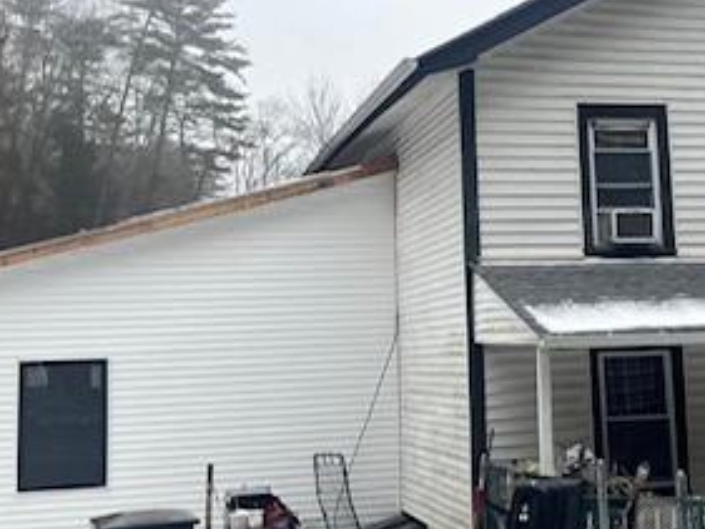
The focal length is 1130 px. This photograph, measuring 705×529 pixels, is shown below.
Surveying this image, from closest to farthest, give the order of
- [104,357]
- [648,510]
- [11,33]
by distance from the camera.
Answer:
[648,510] → [104,357] → [11,33]

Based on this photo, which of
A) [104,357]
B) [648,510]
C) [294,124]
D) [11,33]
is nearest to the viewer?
[648,510]

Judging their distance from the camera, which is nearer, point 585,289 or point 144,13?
point 585,289

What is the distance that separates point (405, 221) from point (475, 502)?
4.09m

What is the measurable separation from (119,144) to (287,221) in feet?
86.5

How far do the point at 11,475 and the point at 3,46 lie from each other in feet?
80.6

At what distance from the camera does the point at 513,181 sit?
34.6ft

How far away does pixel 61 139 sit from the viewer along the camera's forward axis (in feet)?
118

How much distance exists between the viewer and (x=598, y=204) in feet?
35.4

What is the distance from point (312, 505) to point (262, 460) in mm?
738

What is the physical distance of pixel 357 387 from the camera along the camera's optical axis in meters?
12.7

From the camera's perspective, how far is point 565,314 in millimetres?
9172

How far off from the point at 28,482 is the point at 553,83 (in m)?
6.62

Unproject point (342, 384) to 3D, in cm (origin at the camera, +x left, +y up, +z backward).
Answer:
(10, -132, -1263)

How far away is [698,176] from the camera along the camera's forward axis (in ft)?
35.8

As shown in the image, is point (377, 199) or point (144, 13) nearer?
point (377, 199)

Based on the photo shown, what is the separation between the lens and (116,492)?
12041mm

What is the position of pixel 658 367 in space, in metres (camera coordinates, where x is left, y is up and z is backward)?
(-3.02, -1.02, -10.99)

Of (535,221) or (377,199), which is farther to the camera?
(377,199)

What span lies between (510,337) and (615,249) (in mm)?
1956

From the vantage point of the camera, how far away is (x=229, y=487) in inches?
481

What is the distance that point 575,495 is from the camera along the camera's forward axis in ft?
24.4

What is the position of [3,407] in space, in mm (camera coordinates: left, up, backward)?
(3494, -1427, -11873)
